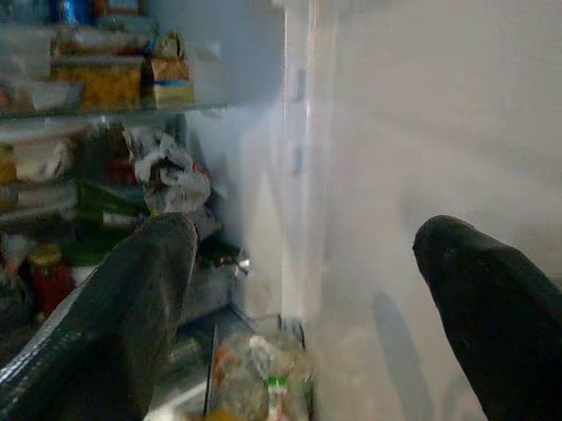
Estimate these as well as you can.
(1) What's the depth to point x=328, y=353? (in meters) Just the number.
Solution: 0.415
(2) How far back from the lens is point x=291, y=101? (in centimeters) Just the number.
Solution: 32.9
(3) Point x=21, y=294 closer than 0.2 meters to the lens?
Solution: no
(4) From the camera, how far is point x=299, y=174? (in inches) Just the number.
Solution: 15.4
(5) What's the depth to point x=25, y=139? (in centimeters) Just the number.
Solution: 49.7
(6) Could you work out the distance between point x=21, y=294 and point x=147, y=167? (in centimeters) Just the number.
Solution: 22.2
